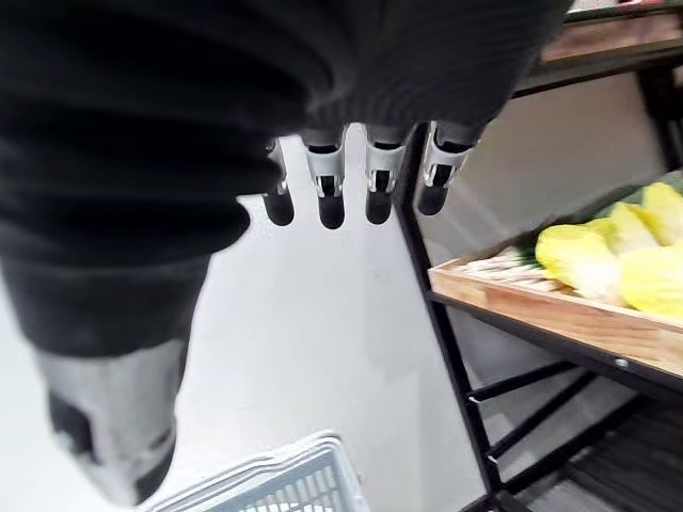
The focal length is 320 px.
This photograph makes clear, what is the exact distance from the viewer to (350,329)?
664mm

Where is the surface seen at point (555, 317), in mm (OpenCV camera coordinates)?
(228, 51, 331)

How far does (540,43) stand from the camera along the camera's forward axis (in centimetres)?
6.4

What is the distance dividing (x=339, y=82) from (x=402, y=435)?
2.469 ft

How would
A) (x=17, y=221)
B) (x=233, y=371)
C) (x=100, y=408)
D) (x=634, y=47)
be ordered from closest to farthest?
(x=17, y=221) → (x=100, y=408) → (x=634, y=47) → (x=233, y=371)

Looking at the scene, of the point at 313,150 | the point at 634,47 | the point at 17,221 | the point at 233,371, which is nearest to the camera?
the point at 17,221

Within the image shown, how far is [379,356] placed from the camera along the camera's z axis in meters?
0.682

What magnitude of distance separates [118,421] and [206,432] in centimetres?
58.1

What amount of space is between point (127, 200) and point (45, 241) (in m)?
0.013

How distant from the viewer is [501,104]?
0.264 ft

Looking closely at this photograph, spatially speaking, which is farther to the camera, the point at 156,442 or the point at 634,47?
the point at 634,47

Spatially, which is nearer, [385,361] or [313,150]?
[313,150]

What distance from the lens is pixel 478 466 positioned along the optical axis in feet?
2.386

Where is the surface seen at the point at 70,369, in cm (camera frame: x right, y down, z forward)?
(-4.9, 1.9, 6.0)

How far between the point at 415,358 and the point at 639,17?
637mm

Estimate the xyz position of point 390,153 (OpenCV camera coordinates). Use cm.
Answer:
(2.6, -5.3, 15.0)

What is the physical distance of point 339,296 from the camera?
662mm

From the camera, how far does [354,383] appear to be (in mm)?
659

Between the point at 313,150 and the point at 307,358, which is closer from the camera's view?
the point at 313,150

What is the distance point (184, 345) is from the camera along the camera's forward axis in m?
0.078

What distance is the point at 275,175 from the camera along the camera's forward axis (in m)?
0.072
